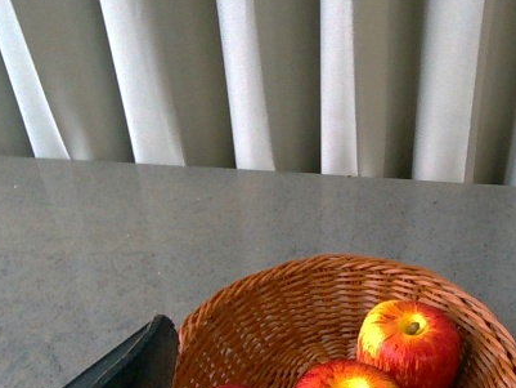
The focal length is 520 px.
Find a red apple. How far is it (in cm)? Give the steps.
Pixel: (408, 338)
Opposite edges: (371, 309), (452, 381)
Size in pixels = sqrt((452 - 371)^2 + (381 - 309)^2) = 108 px
True size ≈ 7.2 cm
Distance from the camera = focal length * true size / size in pixels = 520 * 7.2 / 108 = 34.7 cm
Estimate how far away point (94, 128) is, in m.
0.726
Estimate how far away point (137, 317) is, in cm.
46.8
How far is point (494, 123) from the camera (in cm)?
67.5
